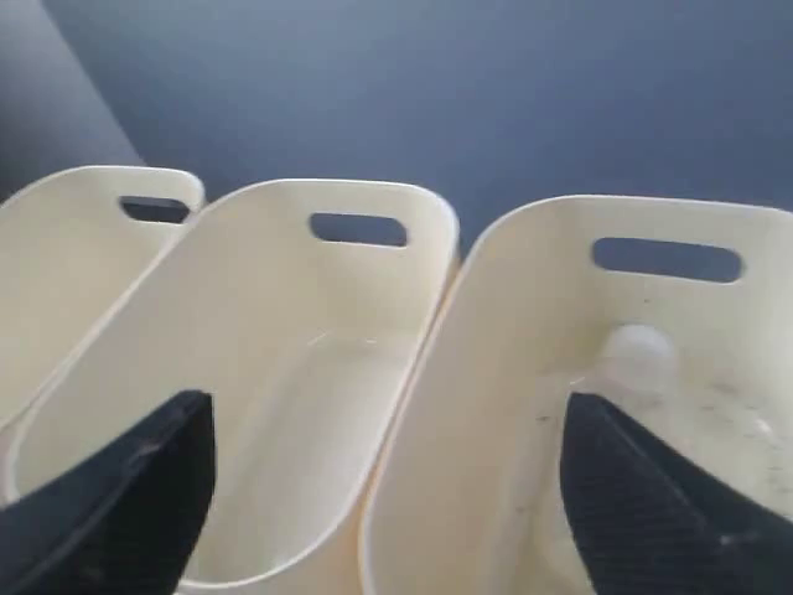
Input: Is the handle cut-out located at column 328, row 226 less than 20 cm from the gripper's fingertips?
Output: no
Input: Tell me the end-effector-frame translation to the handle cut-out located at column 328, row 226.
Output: left 4.4 cm, then down 5.4 cm, then forward 33.2 cm
